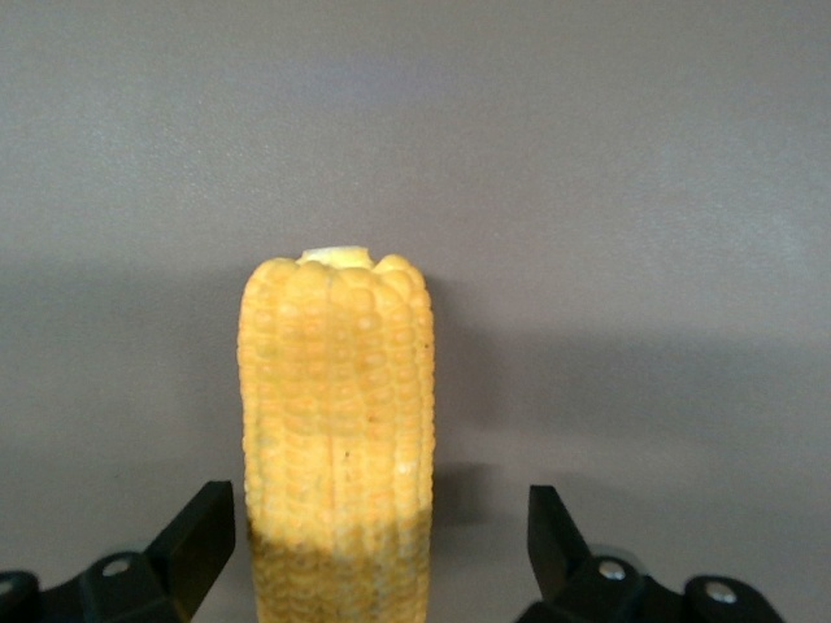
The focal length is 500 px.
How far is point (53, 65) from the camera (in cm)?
14.8
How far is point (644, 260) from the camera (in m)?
0.156
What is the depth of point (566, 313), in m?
0.158
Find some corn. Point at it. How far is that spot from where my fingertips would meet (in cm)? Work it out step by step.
Where the fingertips would meet: at (385, 496), depth: about 16.4 cm
Corn: at (335, 325), depth: about 11.5 cm
Forward = object depth - fingertip depth = 11.5 - 16.4 = -4.9 cm
Right of the fingertips: about -0.8 cm
Down from the fingertips: about -5.7 cm
Straight-line distance = sqrt(forward^2 + right^2 + down^2) = sqrt((-4.9)^2 + (-0.8)^2 + (-5.7)^2) = 7.6 cm
